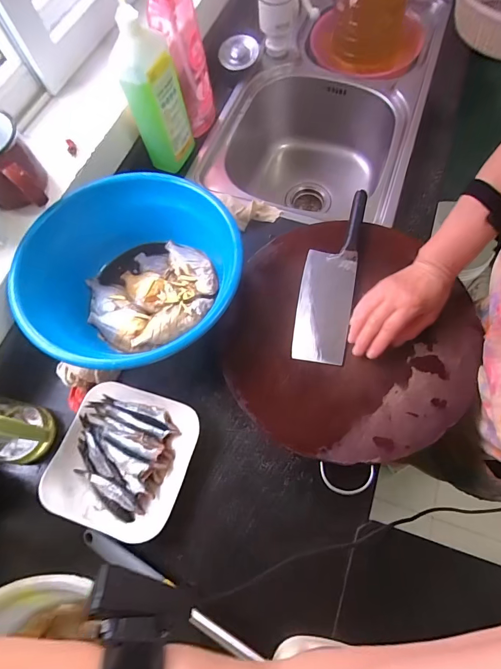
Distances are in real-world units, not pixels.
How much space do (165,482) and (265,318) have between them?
0.825 ft

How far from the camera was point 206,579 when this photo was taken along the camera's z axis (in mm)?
460

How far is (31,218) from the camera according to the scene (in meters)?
0.56

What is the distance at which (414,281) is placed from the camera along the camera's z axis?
0.47 meters

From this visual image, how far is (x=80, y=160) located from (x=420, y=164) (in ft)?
2.55

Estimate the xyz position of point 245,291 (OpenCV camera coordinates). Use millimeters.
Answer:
(-5, -65, 563)

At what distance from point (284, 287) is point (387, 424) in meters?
0.24

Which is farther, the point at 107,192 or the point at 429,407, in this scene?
the point at 107,192

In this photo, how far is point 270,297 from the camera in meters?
0.56

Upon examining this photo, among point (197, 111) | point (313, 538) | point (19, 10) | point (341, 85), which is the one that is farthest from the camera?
point (341, 85)

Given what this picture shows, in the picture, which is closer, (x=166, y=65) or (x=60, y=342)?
(x=60, y=342)

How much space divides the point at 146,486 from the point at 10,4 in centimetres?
67.3

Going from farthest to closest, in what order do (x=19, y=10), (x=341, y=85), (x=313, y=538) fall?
(x=341, y=85) > (x=19, y=10) > (x=313, y=538)

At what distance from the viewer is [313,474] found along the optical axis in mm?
487

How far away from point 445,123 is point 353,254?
0.55 meters

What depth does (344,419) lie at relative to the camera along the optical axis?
0.49 meters

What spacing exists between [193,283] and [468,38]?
0.77 metres

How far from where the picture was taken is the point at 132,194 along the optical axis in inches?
22.84

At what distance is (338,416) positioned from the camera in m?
0.49

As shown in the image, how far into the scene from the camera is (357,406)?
490 mm

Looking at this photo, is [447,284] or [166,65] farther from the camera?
[166,65]

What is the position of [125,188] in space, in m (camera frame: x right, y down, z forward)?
(-0.181, -0.216, 0.571)

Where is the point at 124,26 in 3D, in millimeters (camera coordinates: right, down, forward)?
(-168, -417, 518)
